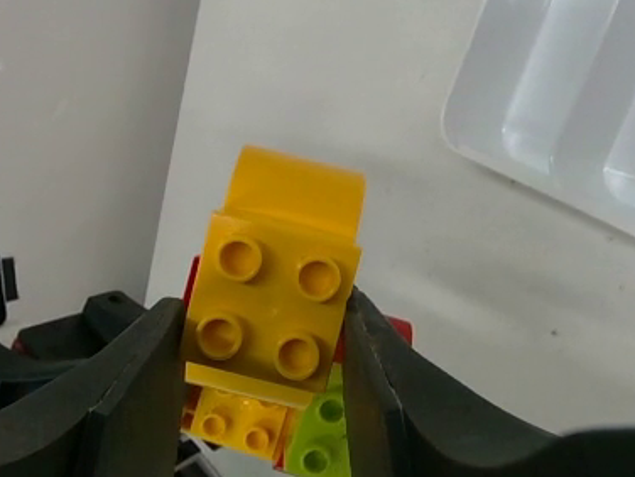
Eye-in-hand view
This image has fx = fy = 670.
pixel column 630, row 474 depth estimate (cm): 3.3
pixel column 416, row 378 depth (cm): 9.6
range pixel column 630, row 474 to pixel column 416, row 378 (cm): 6.3
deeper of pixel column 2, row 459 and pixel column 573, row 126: pixel column 573, row 126
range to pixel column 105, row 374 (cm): 9.6
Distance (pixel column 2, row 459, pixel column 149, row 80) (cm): 69.1
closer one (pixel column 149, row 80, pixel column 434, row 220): pixel column 434, row 220
